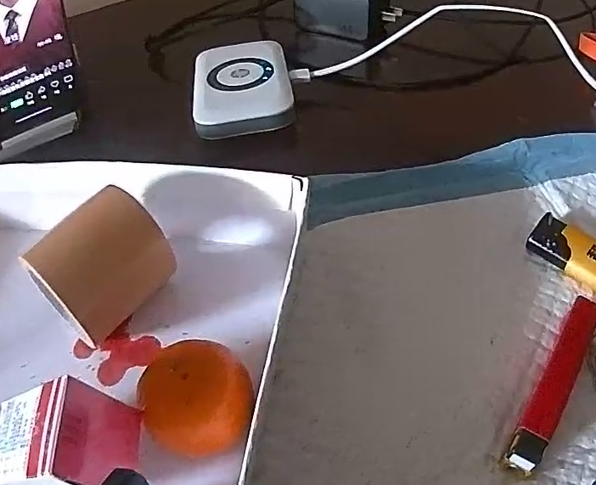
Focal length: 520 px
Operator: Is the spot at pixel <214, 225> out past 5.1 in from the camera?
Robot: yep
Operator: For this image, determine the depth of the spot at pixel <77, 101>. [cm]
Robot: The spot at pixel <77, 101> sits about 32.0 cm away.
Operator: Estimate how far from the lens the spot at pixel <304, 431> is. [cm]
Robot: The spot at pixel <304, 431> sits about 18.0 cm away.
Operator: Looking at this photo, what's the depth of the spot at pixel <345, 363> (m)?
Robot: The spot at pixel <345, 363> sits about 0.197 m away.
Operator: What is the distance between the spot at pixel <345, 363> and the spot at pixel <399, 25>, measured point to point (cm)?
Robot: Roughly 30.9 cm.
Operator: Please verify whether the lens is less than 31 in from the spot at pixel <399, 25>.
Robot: yep
